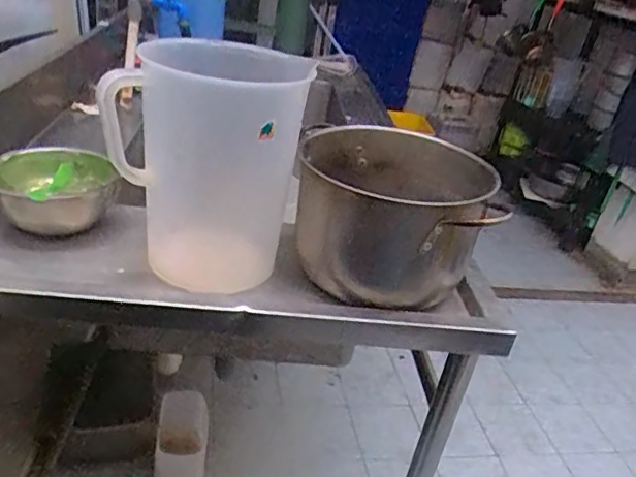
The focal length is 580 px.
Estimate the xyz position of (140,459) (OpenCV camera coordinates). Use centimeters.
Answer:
(-41.8, 52.3, 136.9)

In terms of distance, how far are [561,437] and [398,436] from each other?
0.508 meters

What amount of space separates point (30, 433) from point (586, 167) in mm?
2459

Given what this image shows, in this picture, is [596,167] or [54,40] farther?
[596,167]

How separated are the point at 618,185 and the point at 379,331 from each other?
2.020 m

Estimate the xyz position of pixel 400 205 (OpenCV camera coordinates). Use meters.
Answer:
(0.089, -0.035, 0.630)

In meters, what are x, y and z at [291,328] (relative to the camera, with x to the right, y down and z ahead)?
(-0.031, 0.106, 0.681)

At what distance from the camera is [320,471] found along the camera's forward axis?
154.9cm

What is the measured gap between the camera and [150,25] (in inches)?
51.67

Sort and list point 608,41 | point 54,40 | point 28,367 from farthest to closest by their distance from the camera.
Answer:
1. point 608,41
2. point 28,367
3. point 54,40

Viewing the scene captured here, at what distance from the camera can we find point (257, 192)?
698 mm

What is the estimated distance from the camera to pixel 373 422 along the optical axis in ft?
5.634

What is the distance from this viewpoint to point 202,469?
4.673 ft

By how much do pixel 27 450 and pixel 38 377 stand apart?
6.40 inches

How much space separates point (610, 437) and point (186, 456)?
1.267 meters

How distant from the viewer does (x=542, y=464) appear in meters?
1.653

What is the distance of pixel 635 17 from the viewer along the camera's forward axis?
89.89 inches

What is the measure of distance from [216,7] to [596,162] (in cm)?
176.9

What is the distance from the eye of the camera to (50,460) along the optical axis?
128.8 centimetres

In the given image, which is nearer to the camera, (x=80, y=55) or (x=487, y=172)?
(x=487, y=172)

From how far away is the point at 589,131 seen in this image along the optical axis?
2606 millimetres

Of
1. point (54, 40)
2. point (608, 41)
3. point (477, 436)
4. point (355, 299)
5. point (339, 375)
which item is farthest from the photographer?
point (608, 41)

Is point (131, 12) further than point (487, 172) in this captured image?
Yes
